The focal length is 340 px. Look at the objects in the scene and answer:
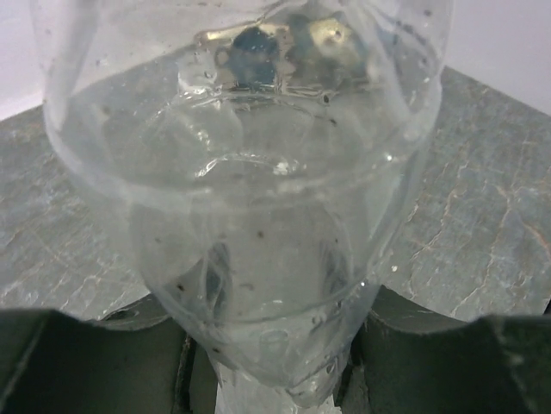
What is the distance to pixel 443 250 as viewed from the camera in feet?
1.358

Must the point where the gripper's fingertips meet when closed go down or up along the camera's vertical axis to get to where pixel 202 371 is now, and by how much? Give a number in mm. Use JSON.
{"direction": "down", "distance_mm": 29}

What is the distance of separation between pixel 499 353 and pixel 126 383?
0.055 m

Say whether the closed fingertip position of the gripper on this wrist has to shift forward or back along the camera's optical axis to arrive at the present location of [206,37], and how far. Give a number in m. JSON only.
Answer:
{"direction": "forward", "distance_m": 0.102}

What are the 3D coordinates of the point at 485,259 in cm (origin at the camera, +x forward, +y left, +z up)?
(41.0, -25.2, -6.2)

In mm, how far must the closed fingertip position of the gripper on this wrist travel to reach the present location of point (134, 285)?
272

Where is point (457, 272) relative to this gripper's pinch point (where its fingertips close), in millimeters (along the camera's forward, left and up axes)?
(248, -211, -57)

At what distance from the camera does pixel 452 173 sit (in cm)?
49.3

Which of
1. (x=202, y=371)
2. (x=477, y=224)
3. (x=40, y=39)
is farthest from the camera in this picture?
(x=40, y=39)

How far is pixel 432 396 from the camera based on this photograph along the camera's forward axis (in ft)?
0.169

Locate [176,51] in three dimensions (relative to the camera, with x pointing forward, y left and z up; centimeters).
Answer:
(24.7, 7.6, 11.5)

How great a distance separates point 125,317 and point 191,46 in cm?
22.7

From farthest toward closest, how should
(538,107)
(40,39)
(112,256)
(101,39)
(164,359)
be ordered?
1. (538,107)
2. (40,39)
3. (112,256)
4. (101,39)
5. (164,359)

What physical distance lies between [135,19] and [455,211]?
425 mm

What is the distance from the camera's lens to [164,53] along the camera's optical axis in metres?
0.247

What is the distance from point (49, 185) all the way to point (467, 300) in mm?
530

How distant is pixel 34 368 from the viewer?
0.118 ft

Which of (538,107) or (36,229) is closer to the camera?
(36,229)

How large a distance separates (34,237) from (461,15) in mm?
791

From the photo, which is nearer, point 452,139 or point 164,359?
point 164,359

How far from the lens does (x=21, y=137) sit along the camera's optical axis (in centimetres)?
48.1

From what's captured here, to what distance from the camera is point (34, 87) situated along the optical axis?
528 mm

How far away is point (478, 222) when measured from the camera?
0.442 meters

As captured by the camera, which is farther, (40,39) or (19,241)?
(40,39)

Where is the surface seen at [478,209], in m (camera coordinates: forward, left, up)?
(0.457, -0.270, -0.001)

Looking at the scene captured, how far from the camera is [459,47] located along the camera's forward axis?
2.200ft

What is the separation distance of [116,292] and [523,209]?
529 millimetres
